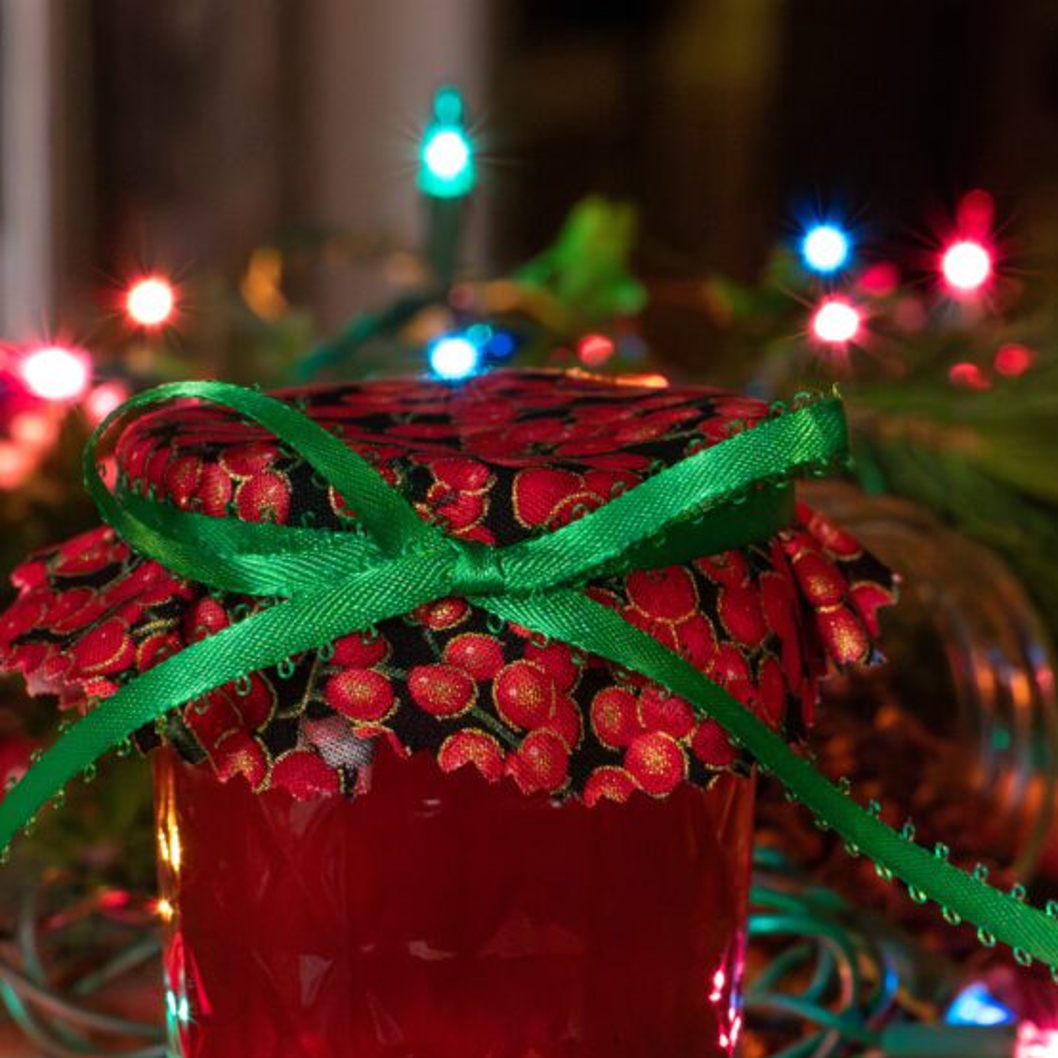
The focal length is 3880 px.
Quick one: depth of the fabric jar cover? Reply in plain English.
From where the picture was taken, the fabric jar cover is about 42.1 cm away.
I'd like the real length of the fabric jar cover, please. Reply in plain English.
Based on the photo, the length of the fabric jar cover is estimated at 9.5 cm.
